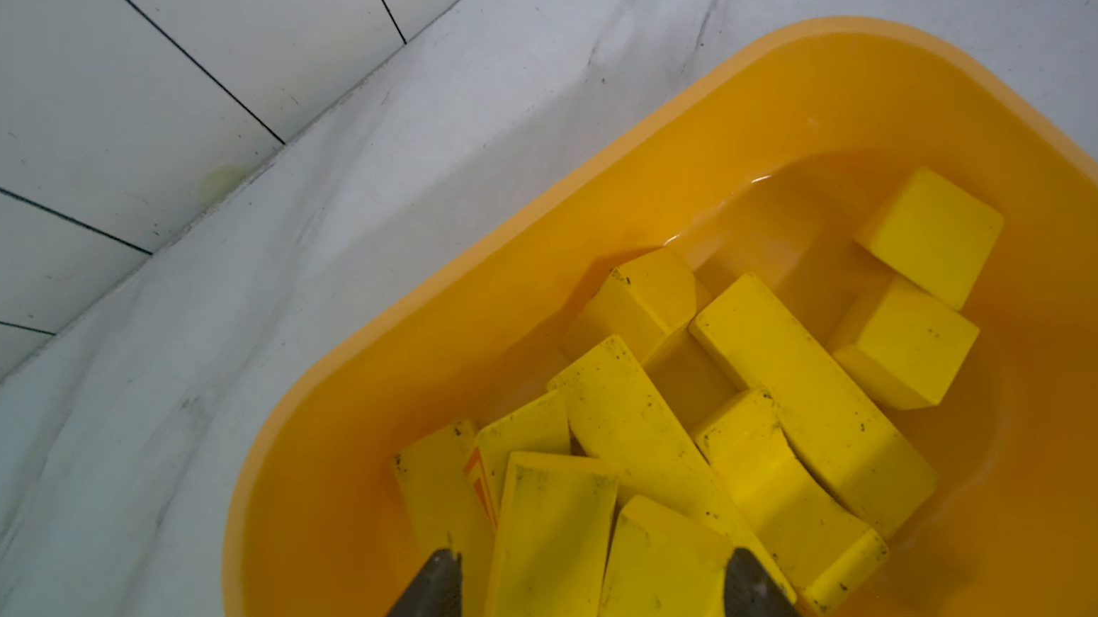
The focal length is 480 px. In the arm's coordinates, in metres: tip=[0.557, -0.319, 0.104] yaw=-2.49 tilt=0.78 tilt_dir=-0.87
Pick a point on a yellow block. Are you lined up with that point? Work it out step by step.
Yellow block: at (559, 488)
Where the gripper would land if lowered straight down: (586, 541)
Gap right in the picture ≈ -0.008 m
Gap up in the picture ≈ 0.012 m
Picture right, in the arm's axes = (cos(yaw), sin(yaw)) = (cos(-2.49), sin(-2.49)) = (-0.795, -0.606)
Picture up, in the arm's axes = (-sin(yaw), cos(yaw)) = (0.606, -0.795)
Move = gap right * picture right + gap up * picture up = -0.008 * (-0.795, -0.606) + 0.012 * (0.606, -0.795) = (0.014, -0.005) m
Target = tip + move = (0.557, -0.319) + (0.014, -0.005) = (0.571, -0.324) m
Distance to move = sqrt(0.014^2 + (-0.005)^2) = 0.015 m
Lined up (within 0.02 m)? 0.015 < 0.02, so yes
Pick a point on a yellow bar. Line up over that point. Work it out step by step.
Yellow bar: at (862, 459)
Where the gripper would land if lowered straight down: (586, 541)
Gap right in the picture ≈ 0.089 m
Gap up in the picture ≈ 0.020 m
Picture right, in the arm's axes = (cos(yaw), sin(yaw)) = (cos(-2.49), sin(-2.49)) = (-0.795, -0.606)
Picture up, in the arm's axes = (-sin(yaw), cos(yaw)) = (0.606, -0.795)
Move = gap right * picture right + gap up * picture up = 0.089 * (-0.795, -0.606) + 0.020 * (0.606, -0.795) = (-0.059, -0.070) m
Target = tip + move = (0.557, -0.319) + (-0.059, -0.070) = (0.498, -0.389) m
Distance to move = sqrt((-0.059)^2 + (-0.070)^2) = 0.092 m
Lined up before moving (within 0.02 m)? 0.092 >= 0.02, so no
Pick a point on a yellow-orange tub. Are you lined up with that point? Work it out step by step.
Yellow-orange tub: at (1070, 547)
Where the gripper would land if lowered straight down: (586, 541)
Gap right in the picture ≈ 0.129 m
Gap up in the picture ≈ -0.002 m
Picture right, in the arm's axes = (cos(yaw), sin(yaw)) = (cos(-2.49), sin(-2.49)) = (-0.795, -0.606)
Picture up, in the arm's axes = (-sin(yaw), cos(yaw)) = (0.606, -0.795)
Move = gap right * picture right + gap up * picture up = 0.129 * (-0.795, -0.606) + (-0.002) * (0.606, -0.795) = (-0.104, -0.077) m
Target = tip + move = (0.557, -0.319) + (-0.104, -0.077) = (0.453, -0.396) m
Distance to move = sqrt((-0.104)^2 + (-0.077)^2) = 0.129 m
Lined up (within 0.02 m)? 0.129 >= 0.02, so no
